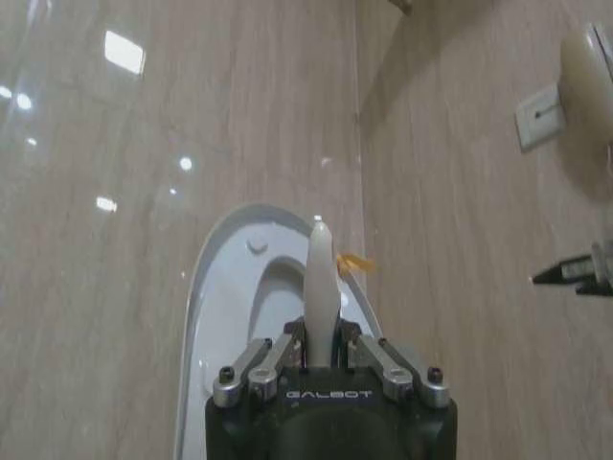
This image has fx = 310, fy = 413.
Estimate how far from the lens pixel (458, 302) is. ~80.1 cm
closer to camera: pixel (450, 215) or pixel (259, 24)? Pixel (450, 215)
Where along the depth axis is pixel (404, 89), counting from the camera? ~109.8 cm
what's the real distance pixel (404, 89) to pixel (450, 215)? ~42.3 cm
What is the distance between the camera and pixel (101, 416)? ~60.7 cm
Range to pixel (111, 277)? ~67.0 cm
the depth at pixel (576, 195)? ~62.3 cm
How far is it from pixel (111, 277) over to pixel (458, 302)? ~82.9 cm
